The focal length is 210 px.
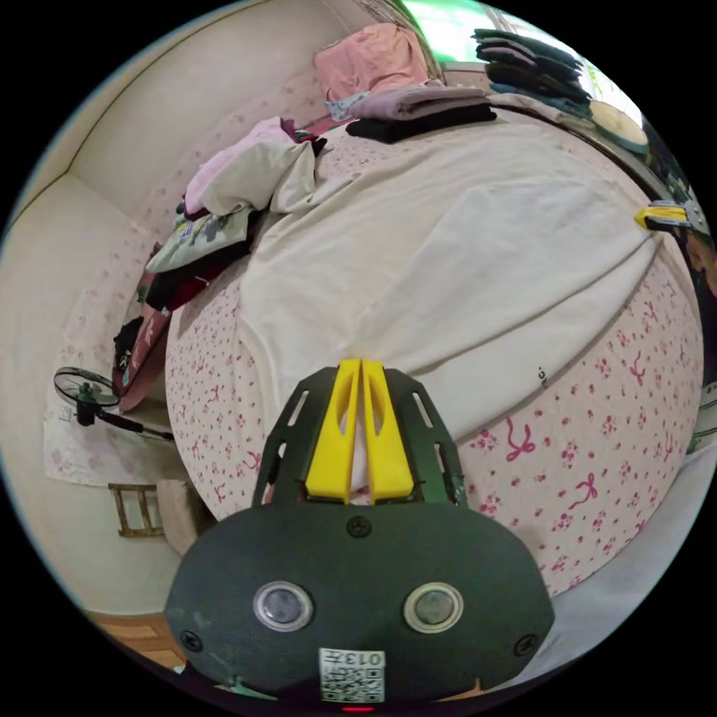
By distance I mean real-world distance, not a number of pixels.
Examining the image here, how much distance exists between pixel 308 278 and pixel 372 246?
0.08m

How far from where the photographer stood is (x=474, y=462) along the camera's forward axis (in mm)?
126

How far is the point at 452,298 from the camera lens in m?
0.15

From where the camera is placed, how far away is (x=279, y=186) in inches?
10.70

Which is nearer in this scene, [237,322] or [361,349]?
[361,349]

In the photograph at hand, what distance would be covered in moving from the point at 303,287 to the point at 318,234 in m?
0.09

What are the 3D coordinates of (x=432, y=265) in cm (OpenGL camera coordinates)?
(6.2, 8.3, -16.3)

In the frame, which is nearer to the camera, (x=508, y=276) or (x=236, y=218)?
(x=508, y=276)

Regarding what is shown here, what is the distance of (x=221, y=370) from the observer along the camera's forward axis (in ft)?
0.84

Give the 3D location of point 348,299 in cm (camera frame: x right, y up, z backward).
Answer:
(-1.2, 6.2, -20.2)

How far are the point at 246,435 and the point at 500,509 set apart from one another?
24.9cm

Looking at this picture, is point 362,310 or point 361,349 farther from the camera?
point 362,310

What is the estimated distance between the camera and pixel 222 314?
297mm

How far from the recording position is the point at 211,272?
32.7 cm

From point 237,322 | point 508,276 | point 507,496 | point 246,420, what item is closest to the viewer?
point 507,496

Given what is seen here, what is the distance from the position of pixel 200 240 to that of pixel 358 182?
0.28m

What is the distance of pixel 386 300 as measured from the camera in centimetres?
17.2

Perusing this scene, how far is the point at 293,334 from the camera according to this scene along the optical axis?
8.35 inches

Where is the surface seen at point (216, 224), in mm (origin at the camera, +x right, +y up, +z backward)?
(-256, 244, -270)

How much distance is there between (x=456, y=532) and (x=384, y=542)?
0.78 inches

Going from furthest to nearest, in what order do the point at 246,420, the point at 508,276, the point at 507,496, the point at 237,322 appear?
the point at 237,322
the point at 246,420
the point at 508,276
the point at 507,496

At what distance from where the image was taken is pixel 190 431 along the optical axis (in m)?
0.25

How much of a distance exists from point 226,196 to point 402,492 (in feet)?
1.48
